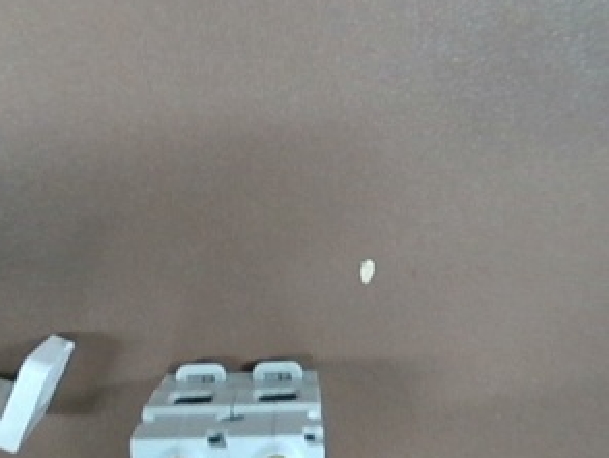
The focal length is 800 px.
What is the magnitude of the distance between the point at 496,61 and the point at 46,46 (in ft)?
0.31

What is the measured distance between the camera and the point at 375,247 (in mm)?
179

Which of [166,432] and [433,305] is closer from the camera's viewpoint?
[166,432]

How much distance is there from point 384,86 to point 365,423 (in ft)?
0.25

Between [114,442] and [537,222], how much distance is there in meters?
0.11

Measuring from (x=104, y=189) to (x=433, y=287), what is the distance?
0.250 feet

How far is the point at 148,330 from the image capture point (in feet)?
0.60

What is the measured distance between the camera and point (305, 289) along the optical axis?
0.18m

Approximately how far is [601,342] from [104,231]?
11.6cm

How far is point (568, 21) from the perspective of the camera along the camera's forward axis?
172 millimetres

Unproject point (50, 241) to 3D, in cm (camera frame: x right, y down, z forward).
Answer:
(-5.7, 0.3, 17.8)

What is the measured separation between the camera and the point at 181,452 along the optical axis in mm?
140

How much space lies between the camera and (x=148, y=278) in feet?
0.59

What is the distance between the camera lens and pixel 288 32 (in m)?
0.17

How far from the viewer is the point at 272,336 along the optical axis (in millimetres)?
183

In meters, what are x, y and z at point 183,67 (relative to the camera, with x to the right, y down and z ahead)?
(-0.026, -0.034, 0.172)

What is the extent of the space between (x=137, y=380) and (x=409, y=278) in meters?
0.07

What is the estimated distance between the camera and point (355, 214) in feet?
0.58

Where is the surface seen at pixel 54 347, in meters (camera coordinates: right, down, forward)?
(-0.055, 0.026, 0.174)

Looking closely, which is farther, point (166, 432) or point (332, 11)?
point (332, 11)
